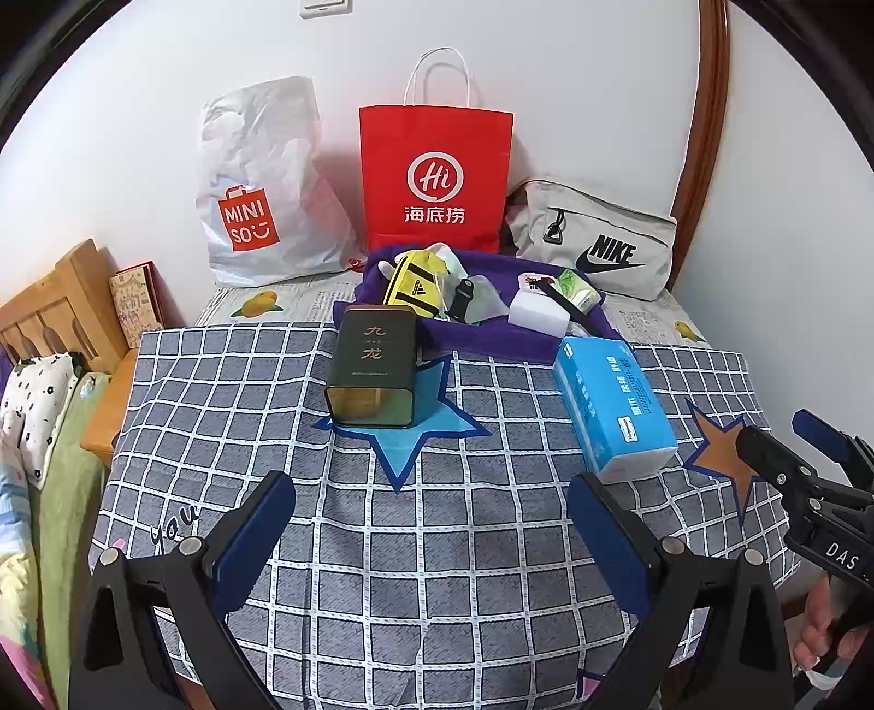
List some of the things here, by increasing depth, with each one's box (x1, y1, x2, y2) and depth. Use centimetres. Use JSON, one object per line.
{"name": "blue tissue box", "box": [554, 338, 677, 483], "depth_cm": 26.1}
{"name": "book", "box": [325, 304, 416, 428], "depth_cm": 28.5}
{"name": "purple storage bin", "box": [333, 246, 622, 364], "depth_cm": 38.1}
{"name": "white Nike bag", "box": [197, 77, 363, 287], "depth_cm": 38.4}
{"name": "yellow Adidas pouch", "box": [383, 250, 447, 317], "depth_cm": 42.9}
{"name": "red paper bag", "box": [359, 48, 513, 252], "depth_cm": 44.0}
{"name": "green snack packet", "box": [558, 269, 601, 313], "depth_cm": 45.0}
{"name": "white Nike bag", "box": [506, 179, 676, 300], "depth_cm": 48.7}

